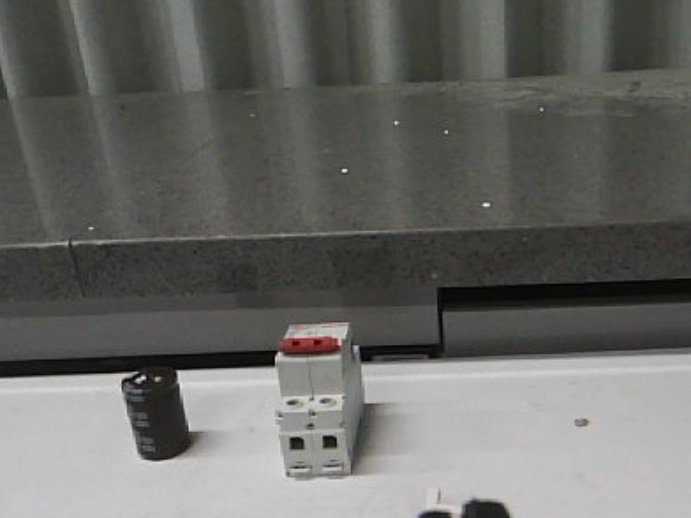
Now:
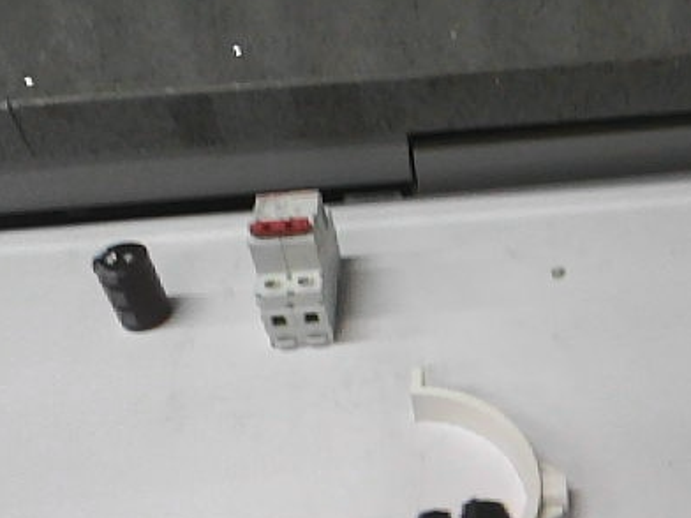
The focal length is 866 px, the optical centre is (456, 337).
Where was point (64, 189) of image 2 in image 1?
[105, 333]
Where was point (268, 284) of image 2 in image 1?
[291, 403]
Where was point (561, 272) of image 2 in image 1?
[585, 422]
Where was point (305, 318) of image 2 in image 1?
[324, 441]
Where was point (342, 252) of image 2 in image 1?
[367, 399]
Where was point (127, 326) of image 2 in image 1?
[144, 454]
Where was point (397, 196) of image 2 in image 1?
[424, 358]
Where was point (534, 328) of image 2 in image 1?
[557, 467]
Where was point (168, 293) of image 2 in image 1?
[190, 427]
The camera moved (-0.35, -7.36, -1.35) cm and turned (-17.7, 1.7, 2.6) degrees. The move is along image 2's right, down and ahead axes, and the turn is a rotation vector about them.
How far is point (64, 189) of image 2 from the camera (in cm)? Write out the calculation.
In image 1: (105, 333)
Lens distortion: small
Without the rotation = (105, 333) rotated by (17.7, -1.7, -2.6) degrees = (50, 72)
Parallax in y = 72 - 189 = -117 px
Pixels from centre = 72 - 337 = -265 px
Depth = (focal length * move down - pixels from centre * move ahead) / parallax = (866 * (-7.36) - (-265) * (-1.35)) / (-117) = (-6373.76 - 357.75) / (-117) = -6731.51 / (-117) = 57.5 cm
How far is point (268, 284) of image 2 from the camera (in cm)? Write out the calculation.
In image 1: (291, 403)
Lens distortion: small
Without the rotation = (291, 403) rotated by (17.7, -1.7, -2.6) degrees = (257, 140)
Parallax in y = 140 - 284 = -144 px
Pixels from centre = 140 - 337 = -197 px
Depth = (focal length * move down - pixels from centre * move ahead) / parallax = (866 * (-7.36) - (-197) * (-1.35)) / (-144) = (-6373.76 - 265.95) / (-144) = -6639.71 / (-144) = 46.1 cm
